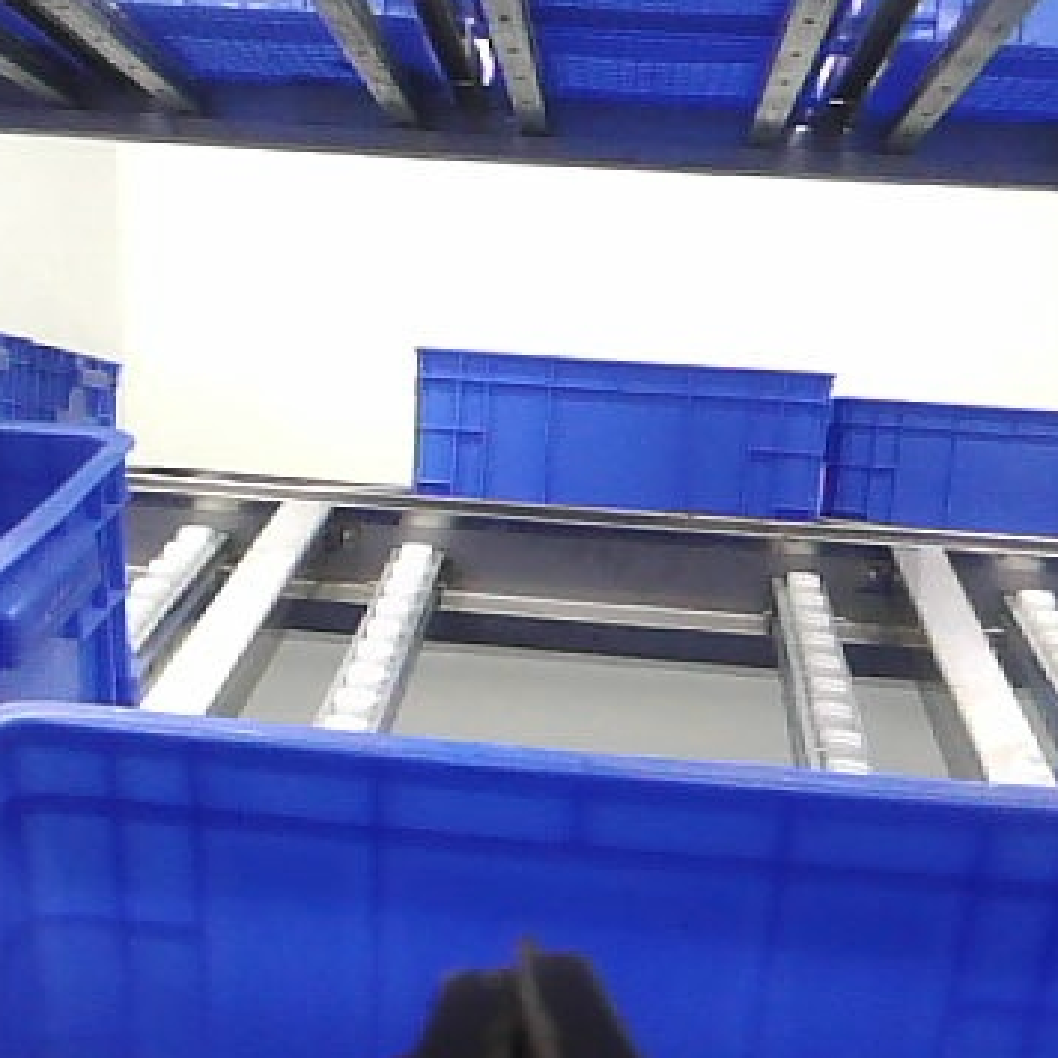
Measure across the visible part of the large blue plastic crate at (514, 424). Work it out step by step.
Physical size: about 39.4 cm
Edge pixels: (420, 421), (821, 446)
Size in pixels = sqrt((821 - 420)^2 + (446 - 421)^2) = 402 px
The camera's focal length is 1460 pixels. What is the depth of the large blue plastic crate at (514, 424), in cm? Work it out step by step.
Depth = focal length * physical size / size in pixels = 1460 * 39.4 / 402 = 143.1 cm
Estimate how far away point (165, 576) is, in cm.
105.0
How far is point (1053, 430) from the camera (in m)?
1.679
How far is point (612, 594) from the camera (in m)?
1.127
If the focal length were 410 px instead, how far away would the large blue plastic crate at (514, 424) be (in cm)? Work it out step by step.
Depth = focal length * physical size / size in pixels = 410 * 39.4 / 402 = 40.2 cm
